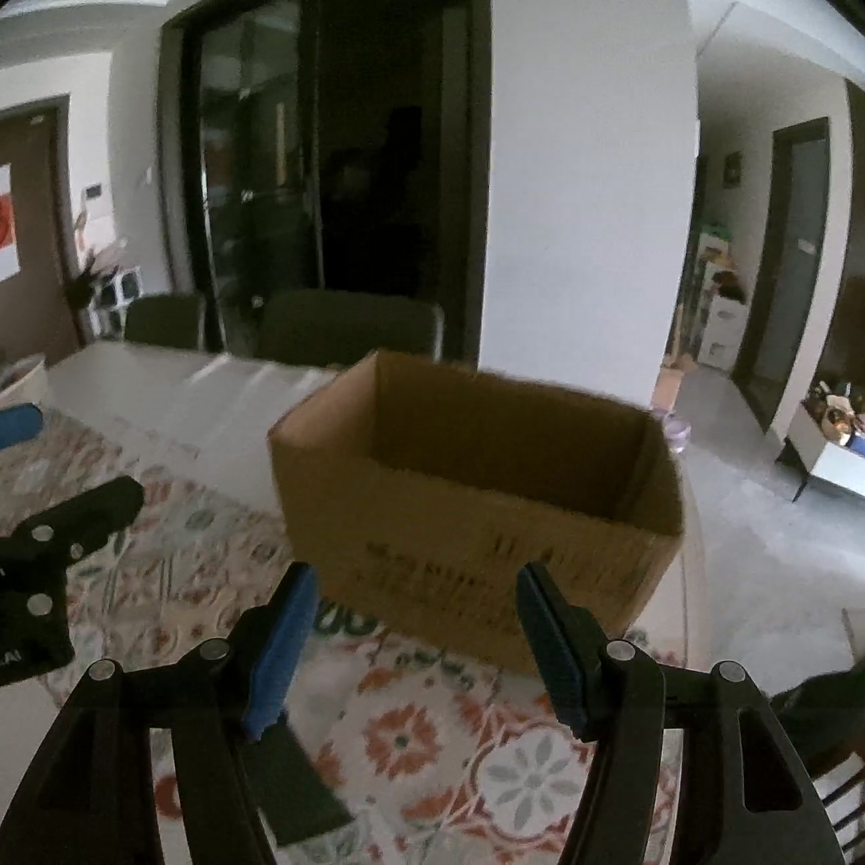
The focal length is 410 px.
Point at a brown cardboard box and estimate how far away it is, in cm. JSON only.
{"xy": [423, 478], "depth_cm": 19.2}
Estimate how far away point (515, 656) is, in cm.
24.6
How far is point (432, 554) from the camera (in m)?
0.218
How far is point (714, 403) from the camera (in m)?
2.156
